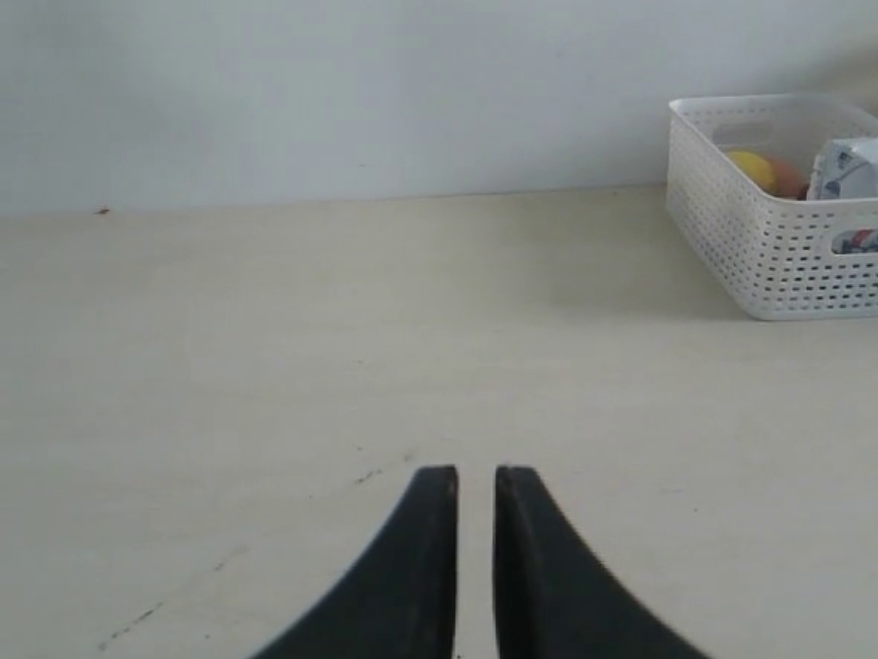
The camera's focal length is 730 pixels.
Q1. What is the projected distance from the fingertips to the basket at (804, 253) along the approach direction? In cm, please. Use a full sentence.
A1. To be level with the basket at (804, 253), the gripper must still advance 34.9 cm.

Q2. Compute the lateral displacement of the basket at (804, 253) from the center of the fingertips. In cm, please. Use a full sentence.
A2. To line the gripper up with the basket at (804, 253), it needs to move 20.7 cm to the right.

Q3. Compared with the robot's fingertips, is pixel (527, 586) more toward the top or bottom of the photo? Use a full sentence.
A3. Pixel (527, 586) is closer to the bottom edge than the robot's fingertips.

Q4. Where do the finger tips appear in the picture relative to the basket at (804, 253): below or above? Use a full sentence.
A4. The finger tips appear below the basket at (804, 253) in the picture.

